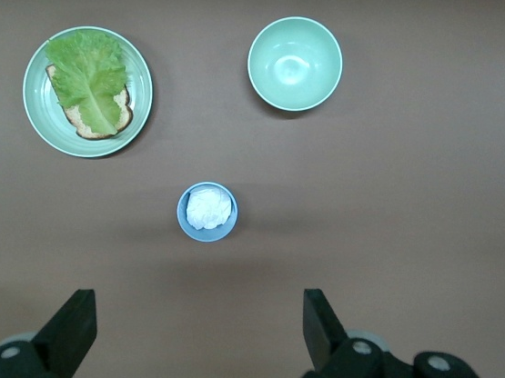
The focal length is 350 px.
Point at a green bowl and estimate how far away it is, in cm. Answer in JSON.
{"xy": [296, 54], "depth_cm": 54.0}
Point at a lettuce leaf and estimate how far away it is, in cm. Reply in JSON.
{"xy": [89, 77], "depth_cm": 52.6}
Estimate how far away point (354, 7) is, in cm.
54.9
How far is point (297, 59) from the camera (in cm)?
54.1
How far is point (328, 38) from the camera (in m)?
0.508
